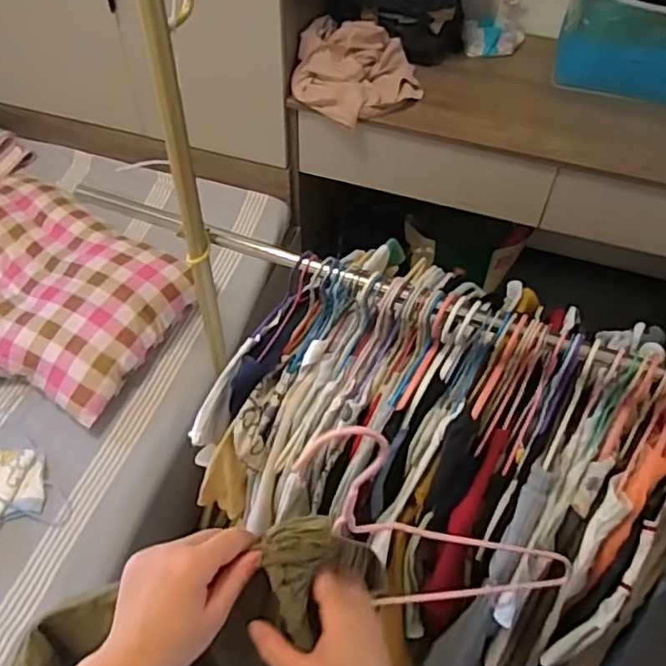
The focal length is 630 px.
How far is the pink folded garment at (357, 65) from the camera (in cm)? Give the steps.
Edge pixels: (291, 88), (423, 89)
Actual size ≈ 28.3 cm
Size in the image = sqrt((423 - 291)^2 + (89 - 88)^2) = 132 px
Distance = focal length * actual size / size in the image = 630 * 28.3 / 132 = 135.1 cm
